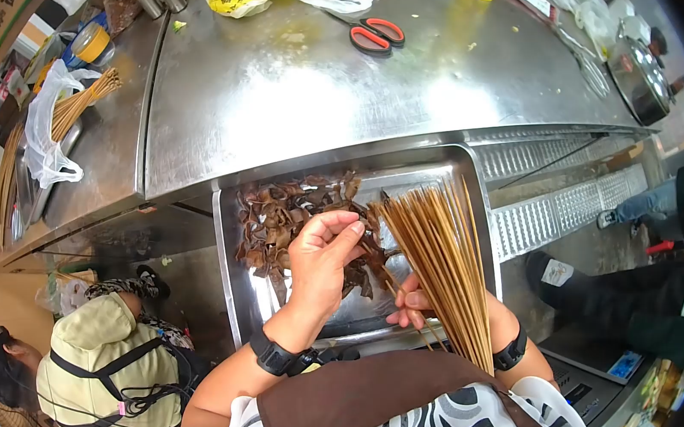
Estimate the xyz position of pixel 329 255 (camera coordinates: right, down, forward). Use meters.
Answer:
(-0.012, 0.042, 0.266)

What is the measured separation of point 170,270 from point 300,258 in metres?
1.083

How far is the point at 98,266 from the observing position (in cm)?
91.2

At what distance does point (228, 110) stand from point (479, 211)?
14.85 inches

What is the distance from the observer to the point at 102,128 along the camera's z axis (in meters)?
0.299

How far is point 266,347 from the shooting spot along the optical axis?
24.1 centimetres

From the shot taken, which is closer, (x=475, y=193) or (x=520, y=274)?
(x=475, y=193)

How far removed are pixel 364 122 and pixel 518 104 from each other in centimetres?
24.1

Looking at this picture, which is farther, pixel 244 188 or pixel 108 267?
pixel 108 267

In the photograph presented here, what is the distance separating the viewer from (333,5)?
0.324 meters

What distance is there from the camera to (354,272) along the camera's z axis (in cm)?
35.8

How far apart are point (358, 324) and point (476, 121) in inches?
12.84

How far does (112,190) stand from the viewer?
280mm

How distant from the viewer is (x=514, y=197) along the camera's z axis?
1118mm

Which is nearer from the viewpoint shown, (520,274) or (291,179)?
(291,179)

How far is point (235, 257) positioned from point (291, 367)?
0.171 m

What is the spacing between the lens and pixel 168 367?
49.2 centimetres

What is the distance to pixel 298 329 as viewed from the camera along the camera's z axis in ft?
0.822

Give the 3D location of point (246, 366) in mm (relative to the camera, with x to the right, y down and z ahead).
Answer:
(-102, 168, 240)

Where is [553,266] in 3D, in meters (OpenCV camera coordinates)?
(0.951, 0.222, 0.879)

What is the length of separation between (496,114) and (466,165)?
0.096 meters
